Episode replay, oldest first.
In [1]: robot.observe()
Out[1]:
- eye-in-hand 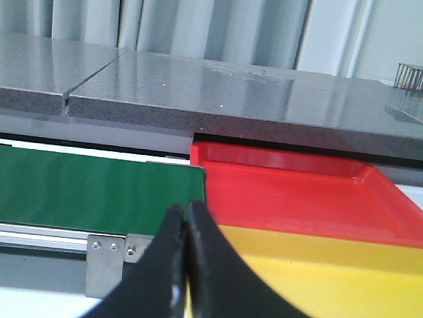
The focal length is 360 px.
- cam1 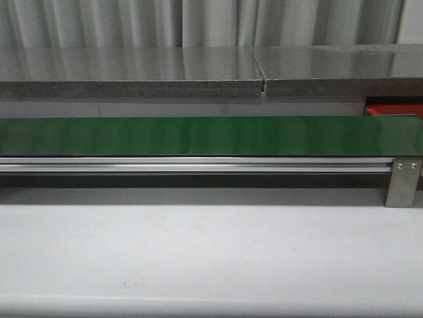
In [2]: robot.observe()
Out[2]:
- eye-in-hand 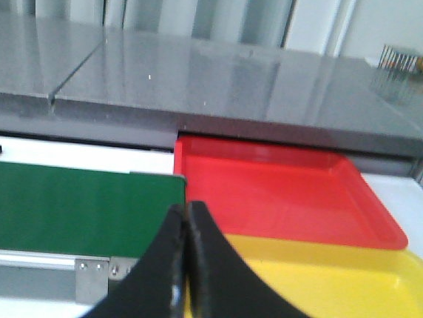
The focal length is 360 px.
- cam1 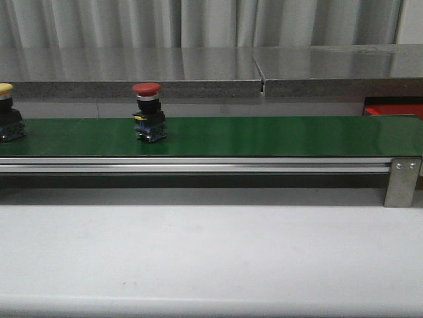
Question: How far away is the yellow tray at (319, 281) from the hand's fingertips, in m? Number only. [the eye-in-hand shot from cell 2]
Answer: 0.405

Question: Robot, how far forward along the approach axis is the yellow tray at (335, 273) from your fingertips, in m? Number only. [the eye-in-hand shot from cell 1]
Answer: 0.231

